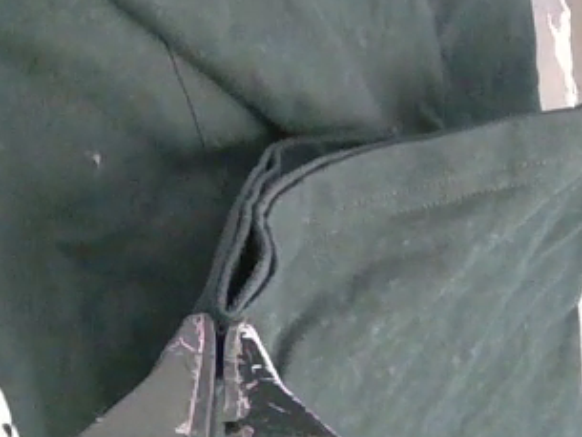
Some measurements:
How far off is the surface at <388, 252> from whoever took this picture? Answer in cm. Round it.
25 cm
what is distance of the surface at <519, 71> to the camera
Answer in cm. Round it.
31 cm
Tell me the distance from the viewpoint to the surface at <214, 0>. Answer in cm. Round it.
22 cm
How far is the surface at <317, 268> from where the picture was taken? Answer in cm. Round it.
23 cm
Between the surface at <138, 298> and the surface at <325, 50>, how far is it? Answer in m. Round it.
0.10 m
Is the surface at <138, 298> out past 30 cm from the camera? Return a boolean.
False
